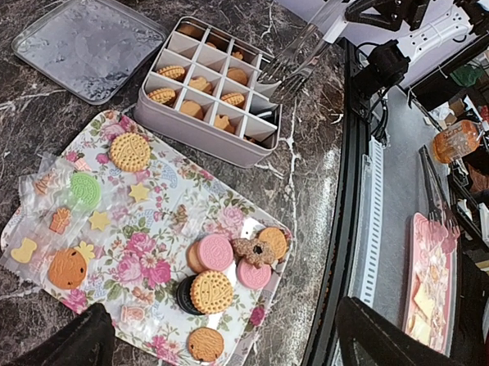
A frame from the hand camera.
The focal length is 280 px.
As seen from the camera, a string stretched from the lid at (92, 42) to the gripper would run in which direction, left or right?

right

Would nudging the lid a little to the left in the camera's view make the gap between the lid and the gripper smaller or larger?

larger

